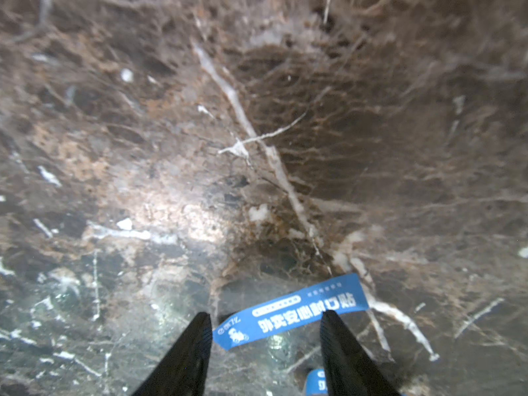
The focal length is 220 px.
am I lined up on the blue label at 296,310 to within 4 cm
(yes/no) yes
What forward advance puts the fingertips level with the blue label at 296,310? Looks like 1.3 cm.
